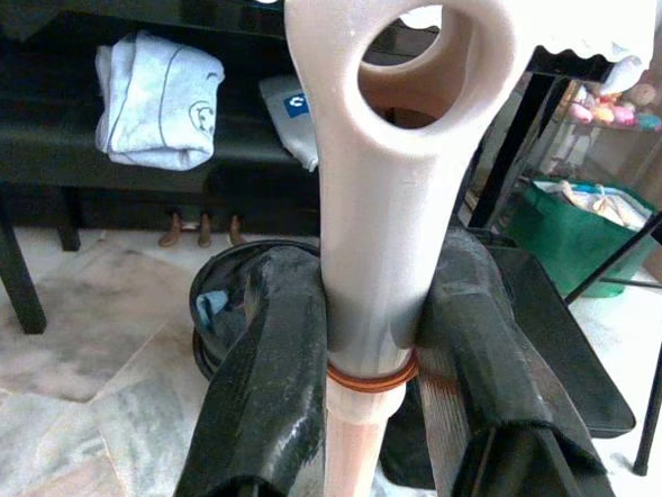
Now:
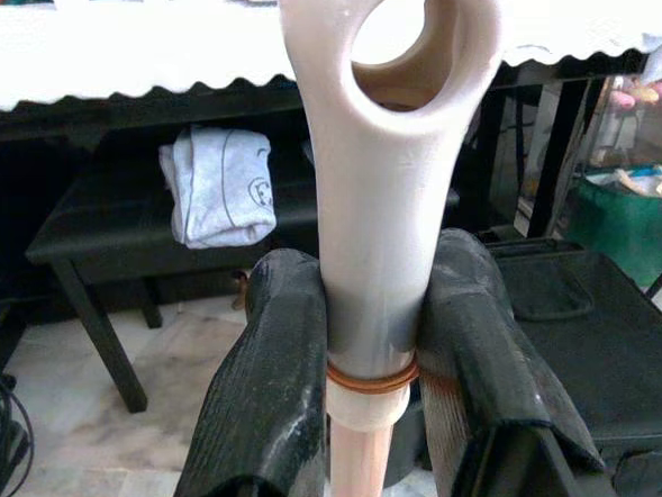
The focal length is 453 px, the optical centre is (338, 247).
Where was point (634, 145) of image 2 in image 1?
[583, 163]
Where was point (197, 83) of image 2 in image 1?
out of view
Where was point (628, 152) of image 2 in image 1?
[576, 168]
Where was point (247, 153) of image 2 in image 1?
[196, 73]
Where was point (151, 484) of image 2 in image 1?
[33, 408]
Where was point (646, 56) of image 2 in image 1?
[611, 66]
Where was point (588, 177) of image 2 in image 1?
[535, 182]
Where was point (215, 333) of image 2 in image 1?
[135, 267]
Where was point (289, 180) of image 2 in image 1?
[238, 113]
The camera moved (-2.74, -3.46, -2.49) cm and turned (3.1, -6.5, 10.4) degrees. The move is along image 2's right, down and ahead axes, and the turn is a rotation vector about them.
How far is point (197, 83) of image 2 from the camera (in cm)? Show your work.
Same point in image 1: out of view, so can't triangulate
Estimated depth ≈ 64.3 cm
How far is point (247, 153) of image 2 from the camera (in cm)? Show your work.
Same point in image 1: (196, 73)
Lens distortion: small
Without the rotation = (196, 73) rotated by (-3.1, 6.5, -10.4) degrees = (227, 128)
Shift in y = 128 − 153 = -25 px
Pixels from centre = 128 − 247 = -119 px
Depth = (focal length × move down − pixels from centre × move ahead) / shift = (453 × (-3.46) − (-119) × (-2.49)) / (-25) = (-1567.38 − 296.31) / (-25) = -1863.69 / (-25) = 74.5 cm
